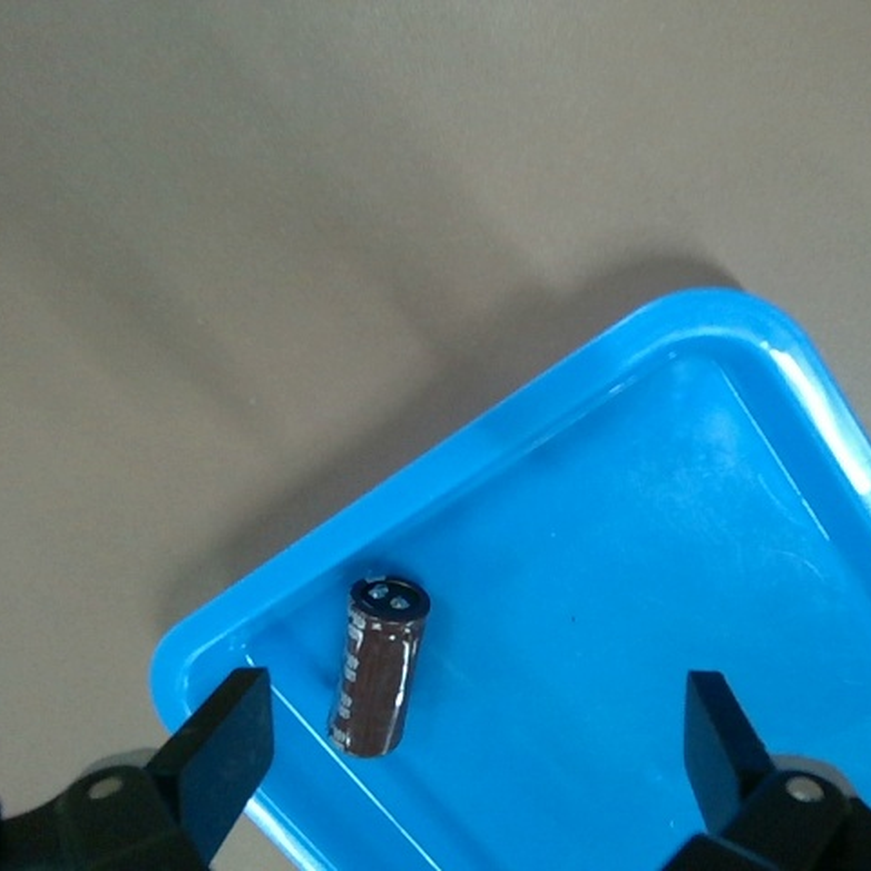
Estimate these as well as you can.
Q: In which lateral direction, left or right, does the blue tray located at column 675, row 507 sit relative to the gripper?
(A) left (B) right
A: B
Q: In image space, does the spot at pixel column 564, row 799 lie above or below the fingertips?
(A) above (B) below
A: B
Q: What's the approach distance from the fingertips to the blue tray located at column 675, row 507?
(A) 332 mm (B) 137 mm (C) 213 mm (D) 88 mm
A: D
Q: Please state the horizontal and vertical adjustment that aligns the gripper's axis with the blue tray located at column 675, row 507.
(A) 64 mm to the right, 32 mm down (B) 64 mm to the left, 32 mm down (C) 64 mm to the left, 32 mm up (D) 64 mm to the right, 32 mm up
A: D
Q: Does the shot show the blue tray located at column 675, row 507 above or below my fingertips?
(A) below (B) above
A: B
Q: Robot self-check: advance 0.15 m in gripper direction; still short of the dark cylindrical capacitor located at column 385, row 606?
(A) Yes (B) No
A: B
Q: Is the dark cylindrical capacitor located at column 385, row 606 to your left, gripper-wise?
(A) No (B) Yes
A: B
